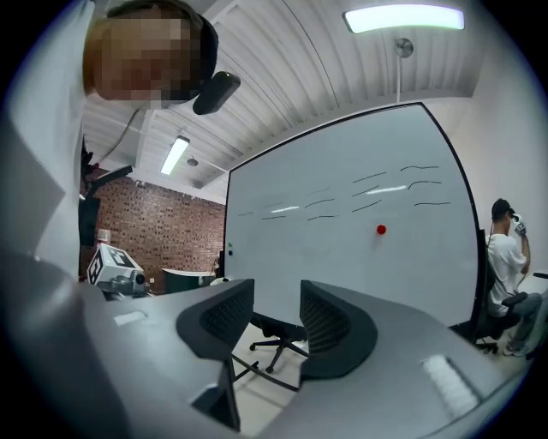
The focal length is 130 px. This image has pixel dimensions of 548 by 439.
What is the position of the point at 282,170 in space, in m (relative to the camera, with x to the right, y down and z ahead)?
(0.034, -0.242, 0.635)

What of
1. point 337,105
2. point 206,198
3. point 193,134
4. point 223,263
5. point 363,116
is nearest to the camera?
point 363,116

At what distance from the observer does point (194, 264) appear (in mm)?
3179

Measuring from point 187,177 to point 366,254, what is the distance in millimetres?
4134

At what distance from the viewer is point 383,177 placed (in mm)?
368

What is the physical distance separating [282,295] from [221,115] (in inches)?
89.42

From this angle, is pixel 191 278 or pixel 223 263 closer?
pixel 223 263

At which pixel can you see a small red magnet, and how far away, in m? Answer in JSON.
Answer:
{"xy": [380, 229], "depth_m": 0.354}

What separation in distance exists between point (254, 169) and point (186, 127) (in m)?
1.972

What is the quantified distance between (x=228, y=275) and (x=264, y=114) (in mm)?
2062

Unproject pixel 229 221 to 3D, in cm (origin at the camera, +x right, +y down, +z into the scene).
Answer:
(-30.3, 2.5, 81.6)

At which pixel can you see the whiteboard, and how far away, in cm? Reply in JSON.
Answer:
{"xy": [342, 266], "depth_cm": 40.3}

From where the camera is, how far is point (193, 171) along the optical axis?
2.880m

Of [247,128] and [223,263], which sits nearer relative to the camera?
[223,263]

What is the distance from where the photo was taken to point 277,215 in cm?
59.9

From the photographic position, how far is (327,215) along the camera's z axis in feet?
1.537

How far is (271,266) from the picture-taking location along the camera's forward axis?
57.0 cm

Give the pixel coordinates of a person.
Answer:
[507, 256]

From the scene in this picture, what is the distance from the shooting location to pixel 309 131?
1.903 feet

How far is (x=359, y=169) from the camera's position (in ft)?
1.384
